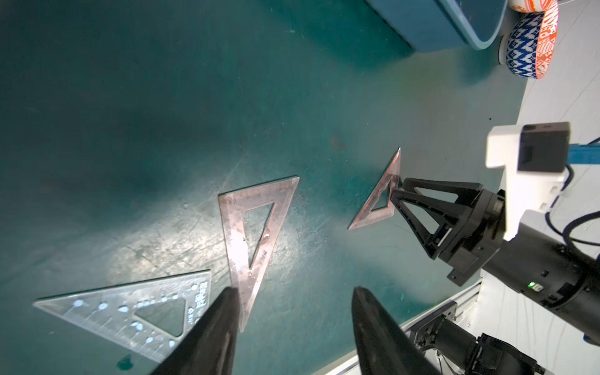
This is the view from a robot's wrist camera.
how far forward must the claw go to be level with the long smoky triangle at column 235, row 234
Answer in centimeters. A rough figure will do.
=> 7 centimeters.
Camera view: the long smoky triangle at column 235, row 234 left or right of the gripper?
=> Left.
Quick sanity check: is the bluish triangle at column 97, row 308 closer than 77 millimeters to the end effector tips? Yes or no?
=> No.
